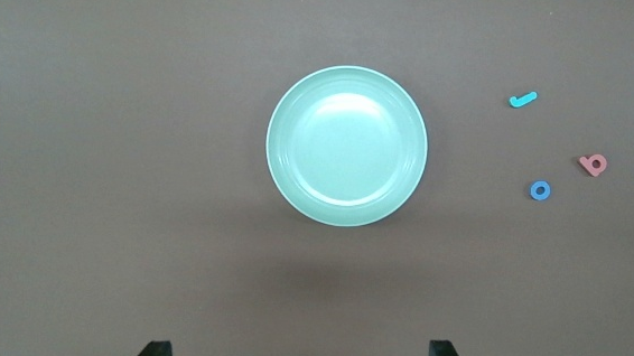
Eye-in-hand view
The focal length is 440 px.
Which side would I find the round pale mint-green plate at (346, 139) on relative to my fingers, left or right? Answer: Right
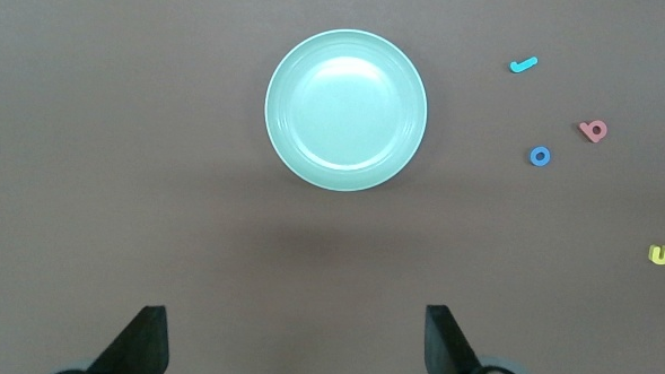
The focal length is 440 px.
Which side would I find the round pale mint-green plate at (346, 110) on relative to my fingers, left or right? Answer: Right
